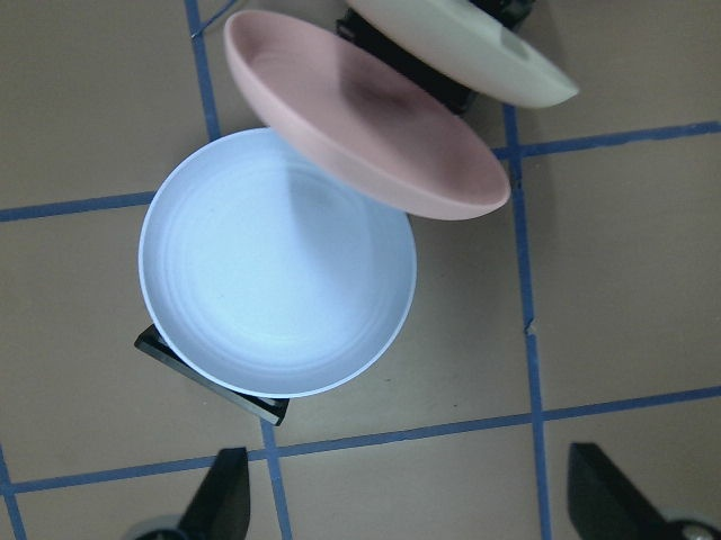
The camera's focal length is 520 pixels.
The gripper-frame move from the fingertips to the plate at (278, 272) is 3.3 inches to the left, 1.1 inches up and 10.4 inches forward.
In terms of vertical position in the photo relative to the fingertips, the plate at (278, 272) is further up.
